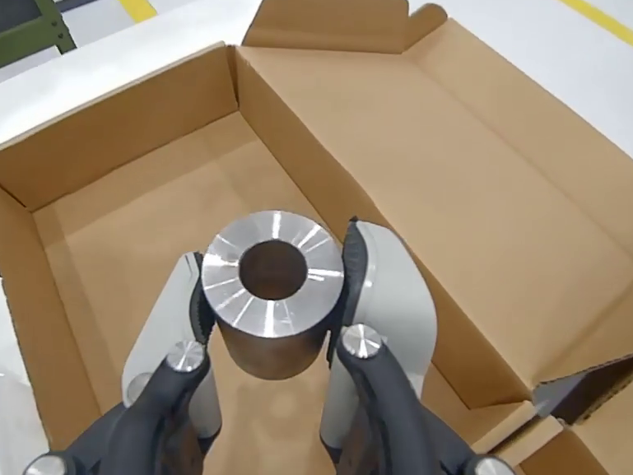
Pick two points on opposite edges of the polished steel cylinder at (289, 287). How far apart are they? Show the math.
Real size ~ 3.7 cm
Opposite edges: (216, 319), (341, 265)
Apparent size = sqrt((341 - 216)**2 + (319 - 265)**2) = 136 px
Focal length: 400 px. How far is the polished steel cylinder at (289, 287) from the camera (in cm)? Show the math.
Depth = focal length * real size / apparent size = 400 * 3.7 / 136 = 10.9 cm
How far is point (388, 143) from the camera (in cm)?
27.4
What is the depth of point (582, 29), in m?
1.349
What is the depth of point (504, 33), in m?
1.340
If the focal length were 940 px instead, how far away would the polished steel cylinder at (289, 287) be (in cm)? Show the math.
Depth = focal length * real size / apparent size = 940 * 3.7 / 136 = 25.6 cm
